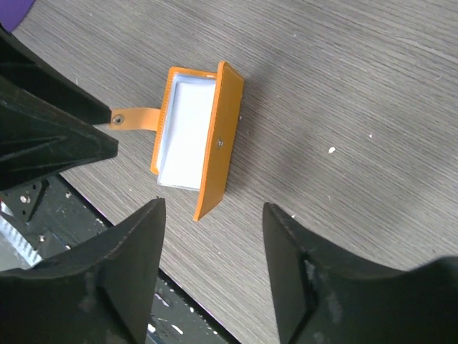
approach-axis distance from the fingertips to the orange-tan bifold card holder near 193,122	4.7 inches
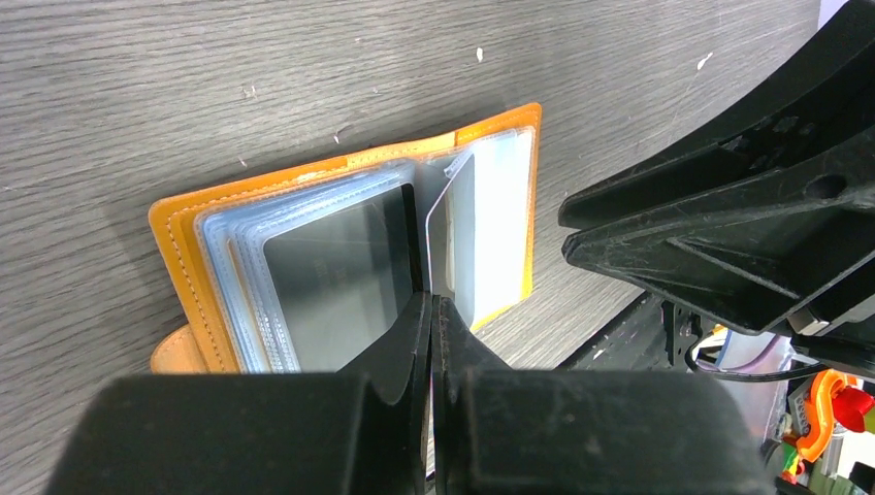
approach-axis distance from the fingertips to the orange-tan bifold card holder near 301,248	0.3 inches
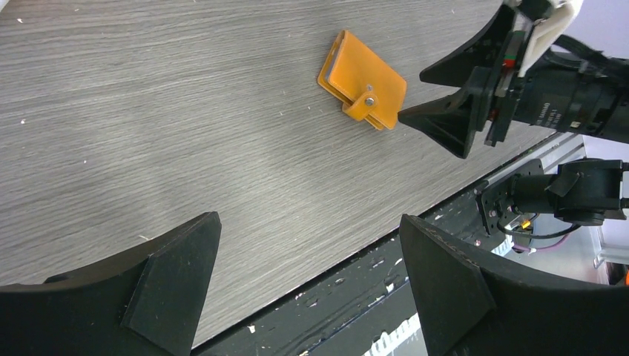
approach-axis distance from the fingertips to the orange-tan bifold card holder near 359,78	9.1 inches
